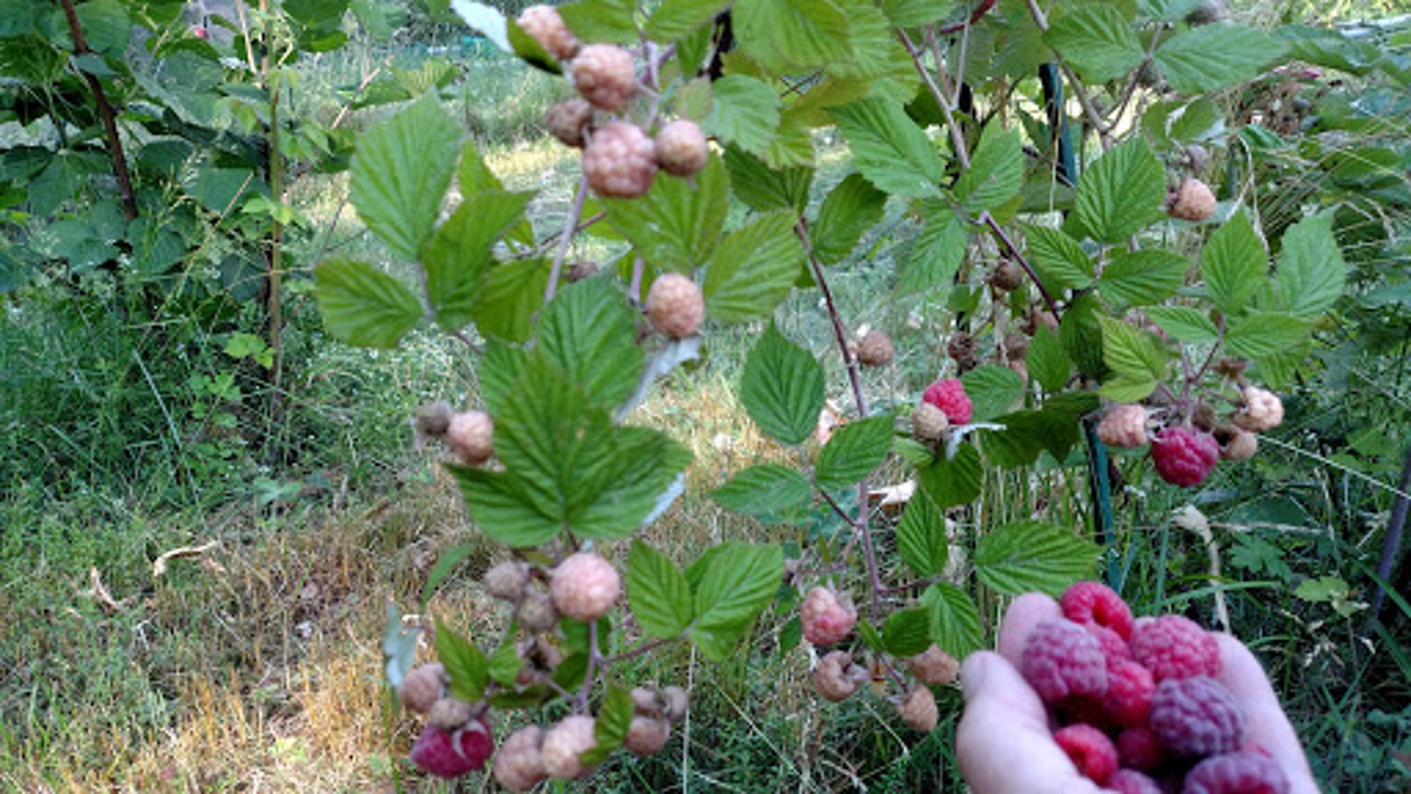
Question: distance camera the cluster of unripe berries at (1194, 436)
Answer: 47.2 cm

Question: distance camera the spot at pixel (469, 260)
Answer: 35.0 cm

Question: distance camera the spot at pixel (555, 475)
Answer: 32.7 cm

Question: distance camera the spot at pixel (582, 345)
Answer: 34.3 cm

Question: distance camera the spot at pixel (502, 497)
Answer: 33.1 cm

